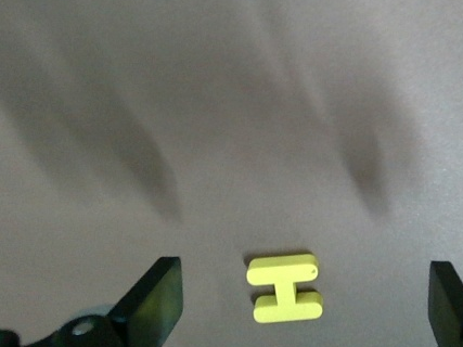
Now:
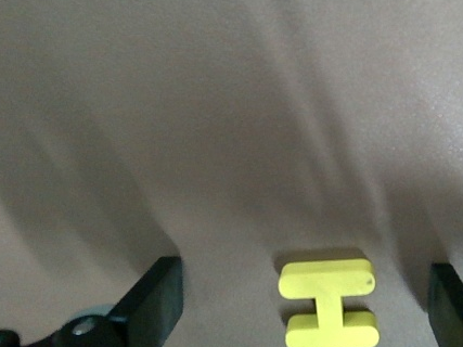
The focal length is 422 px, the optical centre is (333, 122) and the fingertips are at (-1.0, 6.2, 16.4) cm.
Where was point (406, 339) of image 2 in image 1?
[344, 310]
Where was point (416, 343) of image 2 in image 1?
[353, 312]
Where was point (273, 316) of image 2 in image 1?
[244, 297]
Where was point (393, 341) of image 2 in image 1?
[334, 312]
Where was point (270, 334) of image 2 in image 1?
[242, 310]
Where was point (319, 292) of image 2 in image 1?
[277, 279]
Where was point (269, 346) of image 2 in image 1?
[242, 319]
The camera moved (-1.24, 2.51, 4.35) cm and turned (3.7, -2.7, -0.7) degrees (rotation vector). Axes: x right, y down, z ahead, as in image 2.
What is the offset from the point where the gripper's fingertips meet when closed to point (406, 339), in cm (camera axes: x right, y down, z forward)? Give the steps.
Match in image 1: (344, 310)
Lens distortion: small
Without the rotation = (344, 310) rotated by (-3.7, 2.7, 0.7) degrees = (362, 344)
Shift in x = 362 - 406 = -44 px
Pixels from centre = 362 - 333 = 29 px
Depth = (focal length * move right - pixels from centre * move ahead) / shift = (422 * (-1.24) - 29 * 4.35) / (-44) = (-523.28 - 126.15) / (-44) = -649.43 / (-44) = 14.8 cm
Right of the camera = (x - centre x) * depth / focal length = (406 - 333) * 14.8 / 422 = 2.6 cm
Down from the camera = (y - centre y) * depth / focal length = (339 - 122) * 14.8 / 422 = 7.6 cm
Offset = (right, down, depth) - fingertips = (2.6, 7.6, 14.8) - (-1.0, 6.2, 16.4) = (3.6, 1.4, -1.6) cm
Between the fingers? maybe
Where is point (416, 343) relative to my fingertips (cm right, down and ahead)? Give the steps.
Match in image 1: (353, 312)
Lens distortion: small
Without the rotation = (353, 312) rotated by (-3.7, 2.7, 0.7) degrees = (371, 347)
Shift in x = 371 - 416 = -45 px
Pixels from centre = 371 - 333 = 38 px
Depth = (focal length * move right - pixels from centre * move ahead) / shift = (422 * (-1.24) - 38 * 4.35) / (-45) = (-523.28 - 165.3) / (-45) = -688.58 / (-45) = 15.3 cm
Right of the camera = (x - centre x) * depth / focal length = (416 - 333) * 15.3 / 422 = 3.0 cm
Down from the camera = (y - centre y) * depth / focal length = (343 - 122) * 15.3 / 422 = 8.0 cm
Offset = (right, down, depth) - fingertips = (3.0, 8.0, 15.3) - (-1.0, 6.2, 16.4) = (4.0, 1.8, -1.1) cm
Between the fingers? no
